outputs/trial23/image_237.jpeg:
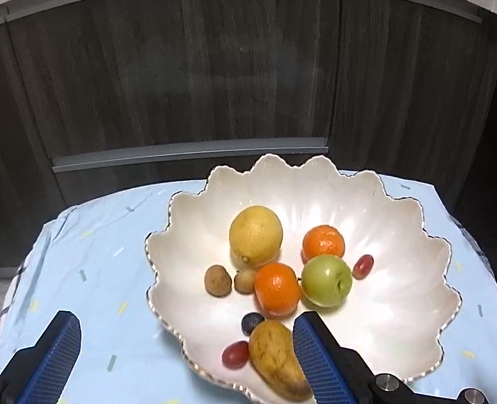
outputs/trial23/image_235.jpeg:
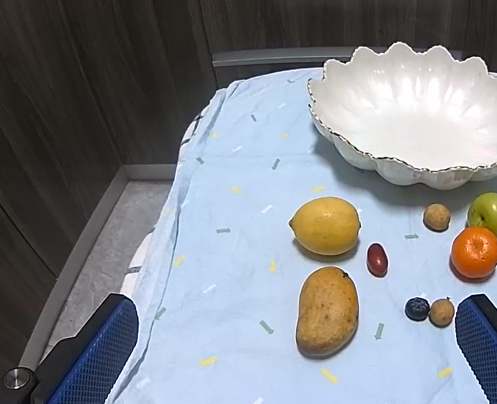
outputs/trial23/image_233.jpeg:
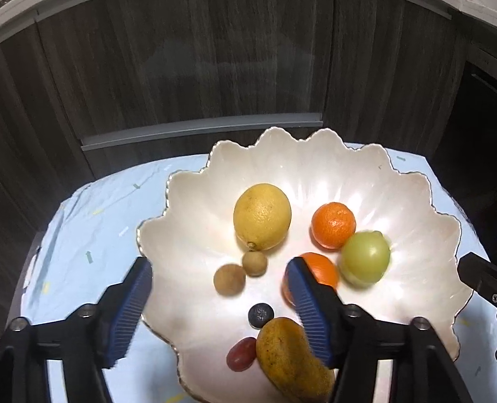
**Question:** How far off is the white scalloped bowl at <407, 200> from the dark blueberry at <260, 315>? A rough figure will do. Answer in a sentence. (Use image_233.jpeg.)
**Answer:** The dark blueberry at <260, 315> and the white scalloped bowl at <407, 200> are 7 in apart.

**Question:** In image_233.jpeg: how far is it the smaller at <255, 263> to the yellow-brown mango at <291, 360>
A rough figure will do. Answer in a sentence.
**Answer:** The real-world distance between the smaller at <255, 263> and the yellow-brown mango at <291, 360> is approximately 4 in.

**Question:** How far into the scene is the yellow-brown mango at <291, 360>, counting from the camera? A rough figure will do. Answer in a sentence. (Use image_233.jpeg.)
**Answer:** The depth of the yellow-brown mango at <291, 360> is 5 in.

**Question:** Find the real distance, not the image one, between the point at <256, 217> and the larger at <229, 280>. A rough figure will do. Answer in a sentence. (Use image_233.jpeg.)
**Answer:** Measured point to point, the point at <256, 217> and the larger at <229, 280> are 2 in apart.

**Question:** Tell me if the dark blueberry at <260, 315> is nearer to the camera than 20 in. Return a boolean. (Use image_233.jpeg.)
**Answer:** true

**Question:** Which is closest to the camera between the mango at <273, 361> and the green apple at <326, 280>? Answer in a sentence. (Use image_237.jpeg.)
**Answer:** Out of the mango at <273, 361> and the green apple at <326, 280>, closest to the camera is the mango.

